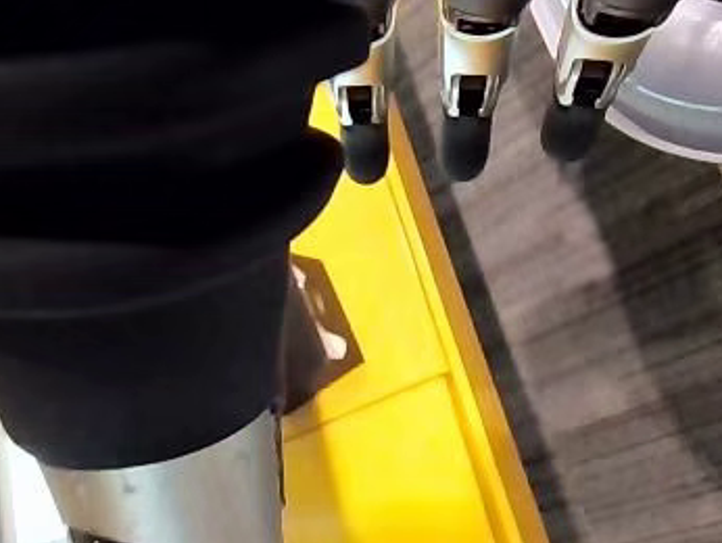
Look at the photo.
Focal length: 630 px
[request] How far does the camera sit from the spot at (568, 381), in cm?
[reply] 63
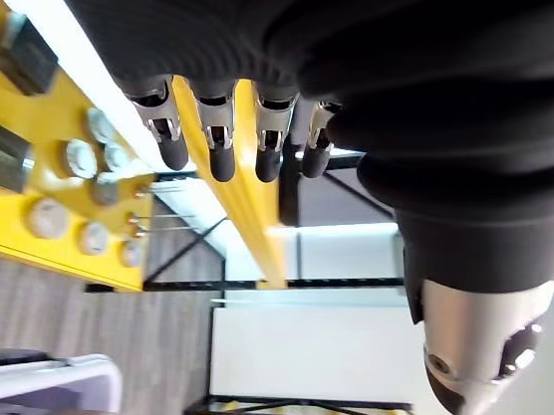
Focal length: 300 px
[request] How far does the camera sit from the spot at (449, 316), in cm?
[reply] 12
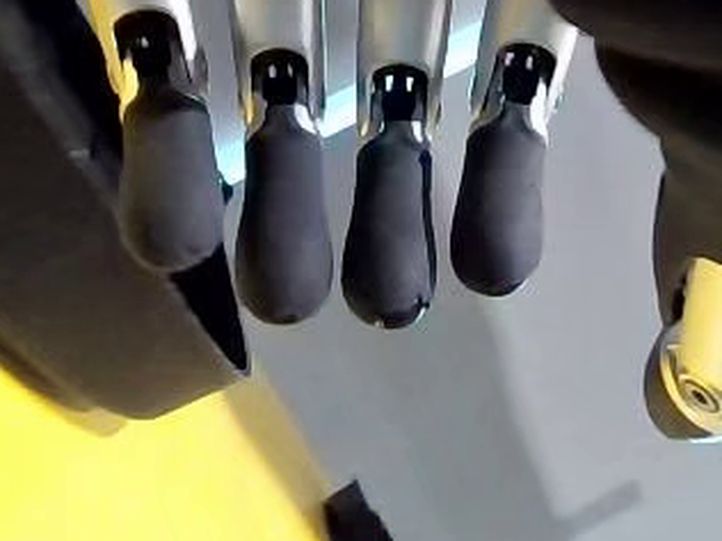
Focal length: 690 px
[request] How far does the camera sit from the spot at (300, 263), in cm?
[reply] 14
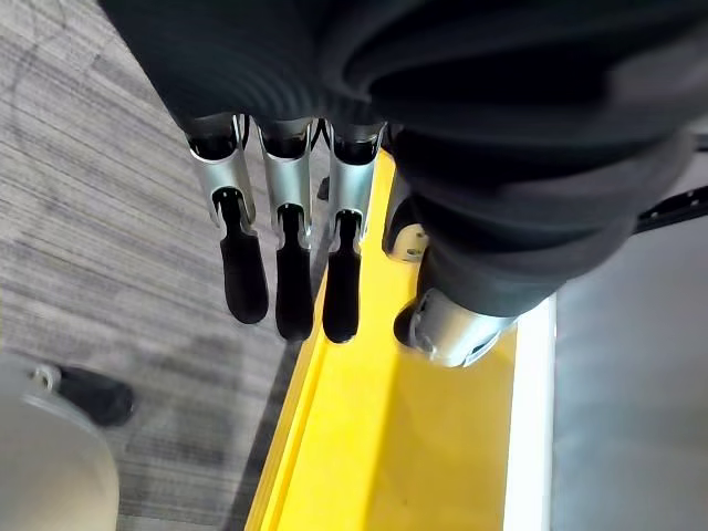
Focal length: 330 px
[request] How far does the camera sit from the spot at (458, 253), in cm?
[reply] 7
